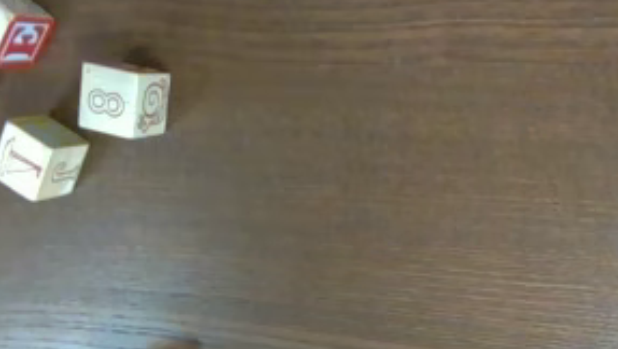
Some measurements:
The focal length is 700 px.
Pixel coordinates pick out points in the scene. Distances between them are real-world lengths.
From the spot at (565, 197), how far is the spot at (526, 306)? Answer in a sentence.
As the crow flies, the spot at (565, 197) to the spot at (526, 306) is 5.4 centimetres.
From the spot at (317, 285), how far is the spot at (93, 57)? Answer in a sentence.
As the crow flies, the spot at (317, 285) to the spot at (93, 57) is 16.3 centimetres.
From the spot at (334, 296), how far is the spot at (85, 50)? Answer in a sentence.
As the crow flies, the spot at (334, 296) to the spot at (85, 50) is 17.9 centimetres.
Compare the spot at (93, 57) with the spot at (526, 306): which one is closer to the camera? Answer in a sentence.
Comparing how far the spot at (93, 57) and the spot at (526, 306) are from the camera, the nearer is the spot at (526, 306).
the depth at the spot at (565, 197)? Answer in a sentence.
The distance from the camera to the spot at (565, 197) is 29.8 centimetres.
